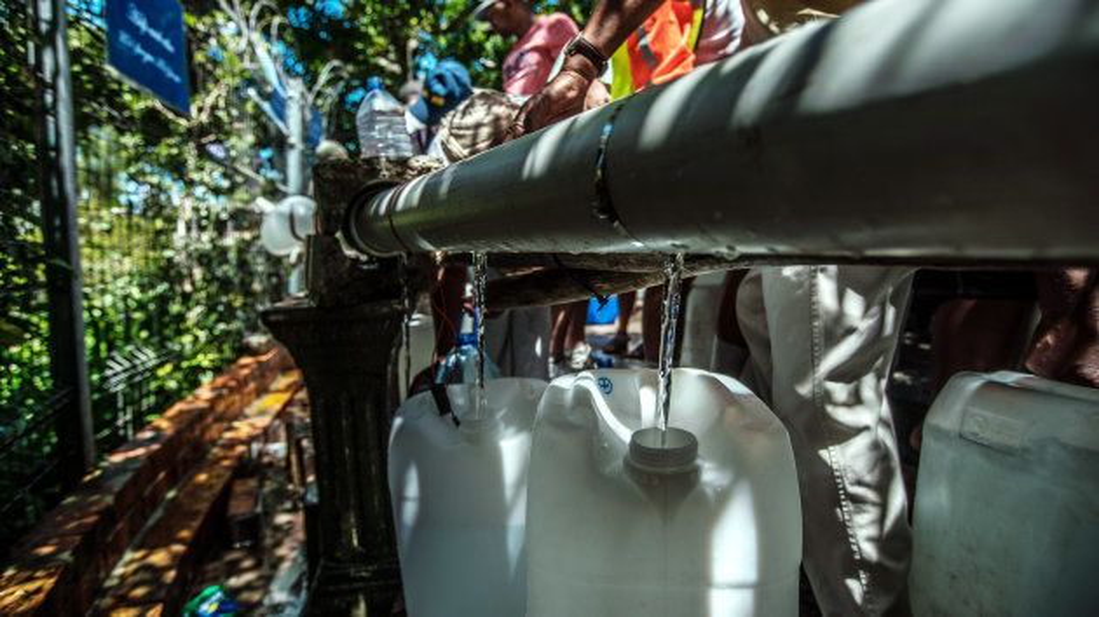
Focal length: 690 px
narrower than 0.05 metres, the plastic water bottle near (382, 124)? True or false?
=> false
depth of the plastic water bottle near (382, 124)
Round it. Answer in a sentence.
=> Along the camera's viewing axis, the plastic water bottle near (382, 124) is 1.7 metres out.
